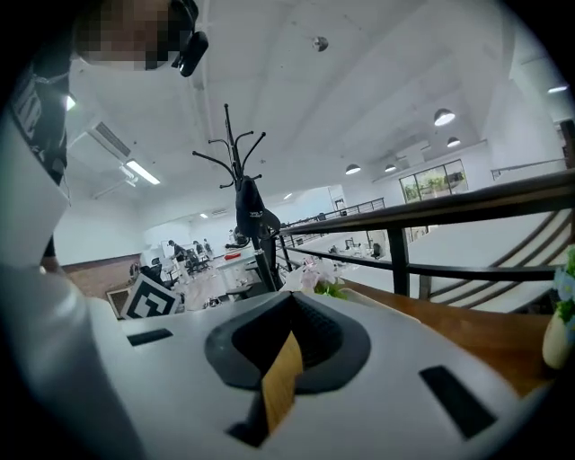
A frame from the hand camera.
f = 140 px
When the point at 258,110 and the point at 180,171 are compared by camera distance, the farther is the point at 180,171.
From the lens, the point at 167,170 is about 2.77 m away.
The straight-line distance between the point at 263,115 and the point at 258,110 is 0.21 m.
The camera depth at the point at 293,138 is 3.58 m.
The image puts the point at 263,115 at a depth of 2.49 m.
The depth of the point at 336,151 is 4.50 m.
